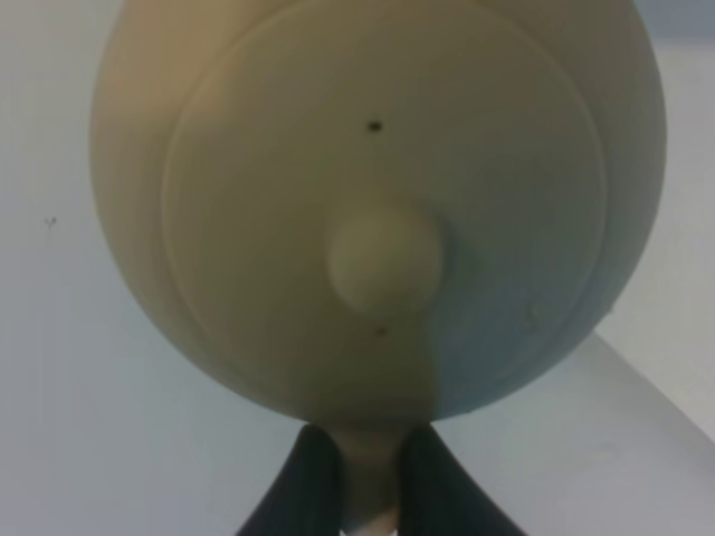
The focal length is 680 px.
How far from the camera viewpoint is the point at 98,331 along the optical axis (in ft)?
0.778

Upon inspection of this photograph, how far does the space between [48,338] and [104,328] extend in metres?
0.020

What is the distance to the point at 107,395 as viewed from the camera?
0.821 feet

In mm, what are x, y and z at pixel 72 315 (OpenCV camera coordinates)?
(-97, 17, 234)

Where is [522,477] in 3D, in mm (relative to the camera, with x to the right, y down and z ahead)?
(72, 92, 296)

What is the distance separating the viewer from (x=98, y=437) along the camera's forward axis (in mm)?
258

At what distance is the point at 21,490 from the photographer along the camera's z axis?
26.6 cm

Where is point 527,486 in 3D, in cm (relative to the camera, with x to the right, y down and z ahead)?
(7.5, 9.6, 29.8)

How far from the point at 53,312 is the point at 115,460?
67mm

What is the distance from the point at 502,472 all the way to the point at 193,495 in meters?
0.130

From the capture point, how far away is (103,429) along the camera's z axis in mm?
257

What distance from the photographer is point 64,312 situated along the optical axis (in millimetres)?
233

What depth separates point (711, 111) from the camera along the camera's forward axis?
191mm

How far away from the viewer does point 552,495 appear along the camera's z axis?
297 mm

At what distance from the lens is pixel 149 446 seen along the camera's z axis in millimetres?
261
